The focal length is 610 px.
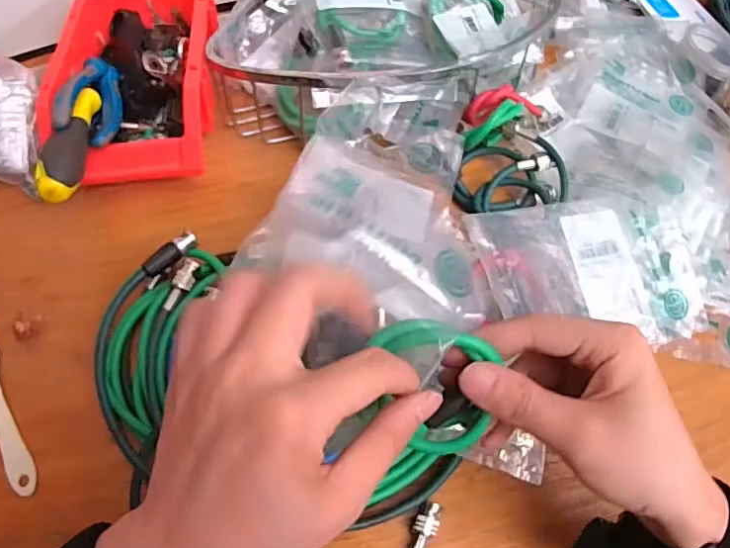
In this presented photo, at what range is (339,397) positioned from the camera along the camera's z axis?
0.684 feet

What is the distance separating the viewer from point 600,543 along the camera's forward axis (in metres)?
0.28

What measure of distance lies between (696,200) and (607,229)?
0.315 feet

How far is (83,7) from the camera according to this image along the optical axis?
0.44 metres

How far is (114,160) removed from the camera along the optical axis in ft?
1.32

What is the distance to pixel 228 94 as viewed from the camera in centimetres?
45.7

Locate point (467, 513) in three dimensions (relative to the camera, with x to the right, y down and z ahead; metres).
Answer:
(0.064, 0.142, 0.341)

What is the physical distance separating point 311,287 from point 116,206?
0.899 ft

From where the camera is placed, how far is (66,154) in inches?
14.38

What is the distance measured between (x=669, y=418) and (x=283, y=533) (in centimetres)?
17.2

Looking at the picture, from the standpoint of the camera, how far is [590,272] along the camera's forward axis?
0.40 metres

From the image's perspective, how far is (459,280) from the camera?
0.921 ft

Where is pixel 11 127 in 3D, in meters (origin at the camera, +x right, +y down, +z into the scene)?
(-0.278, -0.121, 0.415)

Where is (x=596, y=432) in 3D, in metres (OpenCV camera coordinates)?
(0.099, 0.065, 0.237)

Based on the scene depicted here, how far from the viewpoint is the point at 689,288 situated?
15.98 inches

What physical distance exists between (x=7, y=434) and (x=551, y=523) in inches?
13.94
